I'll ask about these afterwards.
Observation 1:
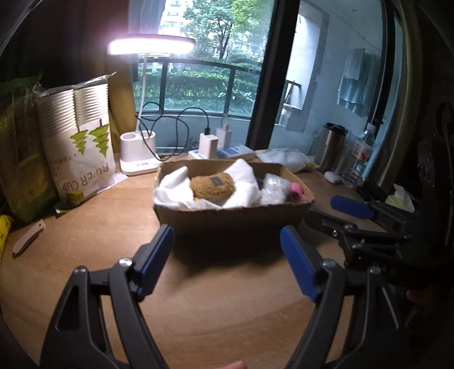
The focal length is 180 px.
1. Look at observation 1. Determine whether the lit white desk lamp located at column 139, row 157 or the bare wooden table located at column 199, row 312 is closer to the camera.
The bare wooden table
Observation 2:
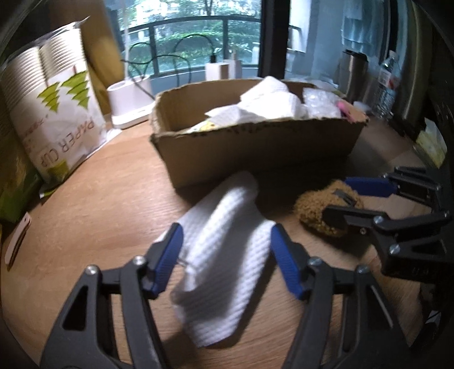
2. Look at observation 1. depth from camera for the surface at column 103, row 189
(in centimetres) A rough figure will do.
About 30 centimeters
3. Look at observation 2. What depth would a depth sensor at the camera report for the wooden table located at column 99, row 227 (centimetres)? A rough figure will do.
About 14 centimeters
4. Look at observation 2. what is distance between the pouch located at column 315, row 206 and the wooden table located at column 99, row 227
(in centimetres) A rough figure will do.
About 20 centimeters
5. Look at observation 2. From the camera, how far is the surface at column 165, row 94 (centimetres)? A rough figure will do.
About 20 centimeters
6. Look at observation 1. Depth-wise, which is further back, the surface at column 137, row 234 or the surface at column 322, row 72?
The surface at column 322, row 72
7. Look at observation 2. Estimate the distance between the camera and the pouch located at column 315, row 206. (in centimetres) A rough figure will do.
About 13 centimeters
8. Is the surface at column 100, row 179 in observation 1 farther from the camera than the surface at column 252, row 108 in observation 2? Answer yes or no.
Yes
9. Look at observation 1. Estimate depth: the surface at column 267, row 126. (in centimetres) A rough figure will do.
About 60 centimeters
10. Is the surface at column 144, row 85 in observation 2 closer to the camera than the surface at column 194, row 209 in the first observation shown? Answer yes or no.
No
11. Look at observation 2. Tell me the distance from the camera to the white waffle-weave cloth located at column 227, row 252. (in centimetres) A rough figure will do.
About 12 centimeters
